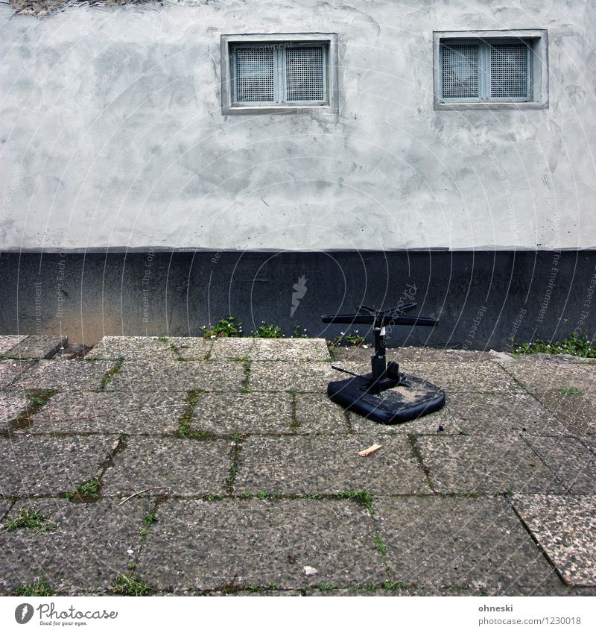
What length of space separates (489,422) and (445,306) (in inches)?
88.3

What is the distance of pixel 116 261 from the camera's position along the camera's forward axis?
5.84m

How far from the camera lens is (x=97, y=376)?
186 inches

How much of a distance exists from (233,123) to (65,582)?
4392mm

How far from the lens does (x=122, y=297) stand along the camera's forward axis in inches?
235

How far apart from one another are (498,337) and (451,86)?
8.05 ft

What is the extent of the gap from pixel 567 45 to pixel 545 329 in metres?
2.66

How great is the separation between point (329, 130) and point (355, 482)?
11.9 ft

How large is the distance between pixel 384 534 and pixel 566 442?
159cm

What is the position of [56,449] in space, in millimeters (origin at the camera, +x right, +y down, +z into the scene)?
(-1375, 754, 3430)

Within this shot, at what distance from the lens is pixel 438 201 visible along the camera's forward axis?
5.72 meters

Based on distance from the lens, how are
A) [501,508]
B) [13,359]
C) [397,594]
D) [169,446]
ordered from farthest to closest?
1. [13,359]
2. [169,446]
3. [501,508]
4. [397,594]

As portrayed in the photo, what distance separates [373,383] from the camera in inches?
163

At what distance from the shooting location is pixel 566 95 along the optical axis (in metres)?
5.62

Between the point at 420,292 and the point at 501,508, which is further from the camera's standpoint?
the point at 420,292

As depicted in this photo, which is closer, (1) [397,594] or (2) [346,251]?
(1) [397,594]

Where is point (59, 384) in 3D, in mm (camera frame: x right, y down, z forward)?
(-1798, 511, 4543)

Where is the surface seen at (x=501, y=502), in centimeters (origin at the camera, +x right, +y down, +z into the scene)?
(97, 89, 289)

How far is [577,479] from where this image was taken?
3131 millimetres

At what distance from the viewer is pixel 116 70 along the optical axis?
560 cm

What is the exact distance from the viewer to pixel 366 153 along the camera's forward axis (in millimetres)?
5664

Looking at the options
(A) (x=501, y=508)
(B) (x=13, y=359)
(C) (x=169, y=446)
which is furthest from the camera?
(B) (x=13, y=359)
